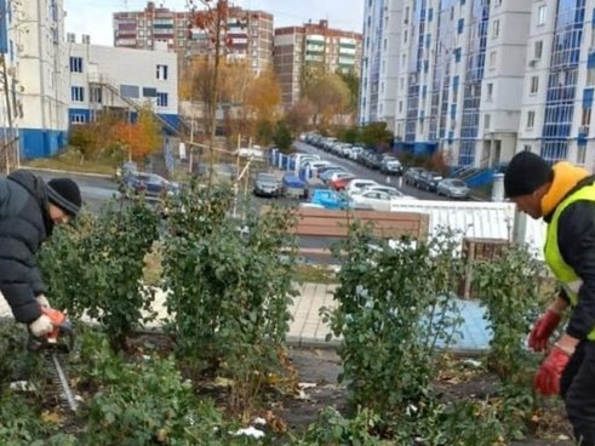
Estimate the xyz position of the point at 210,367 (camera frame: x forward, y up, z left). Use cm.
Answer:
(416, -100, 60)

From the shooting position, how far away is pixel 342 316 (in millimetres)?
3532

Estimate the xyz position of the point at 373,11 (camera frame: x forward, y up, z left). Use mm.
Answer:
(60976, 21325, -7679)

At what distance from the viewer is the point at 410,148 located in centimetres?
5237

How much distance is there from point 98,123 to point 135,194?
115ft

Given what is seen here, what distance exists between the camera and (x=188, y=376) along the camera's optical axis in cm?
407

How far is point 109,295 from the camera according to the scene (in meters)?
4.16

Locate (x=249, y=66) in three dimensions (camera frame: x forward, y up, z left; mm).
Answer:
(37110, 9696, 3002)

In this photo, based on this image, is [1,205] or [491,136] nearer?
[1,205]

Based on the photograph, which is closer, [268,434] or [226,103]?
[268,434]

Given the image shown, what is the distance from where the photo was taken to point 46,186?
10.4 ft

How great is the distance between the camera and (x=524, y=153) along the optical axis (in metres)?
2.64

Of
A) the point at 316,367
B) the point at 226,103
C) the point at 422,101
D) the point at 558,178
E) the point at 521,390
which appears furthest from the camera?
the point at 422,101

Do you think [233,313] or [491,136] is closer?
[233,313]

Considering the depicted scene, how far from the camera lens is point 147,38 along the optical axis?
78.1m

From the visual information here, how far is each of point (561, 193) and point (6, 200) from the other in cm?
266

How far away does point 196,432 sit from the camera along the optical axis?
2.28 meters

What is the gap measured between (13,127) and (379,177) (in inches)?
1465

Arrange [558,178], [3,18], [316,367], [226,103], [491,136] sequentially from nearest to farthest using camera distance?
[558,178], [316,367], [3,18], [226,103], [491,136]

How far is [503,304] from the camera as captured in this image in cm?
396

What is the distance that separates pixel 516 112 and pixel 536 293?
37.6 m

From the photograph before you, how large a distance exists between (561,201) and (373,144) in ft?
179

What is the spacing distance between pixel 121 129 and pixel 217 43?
87.9ft
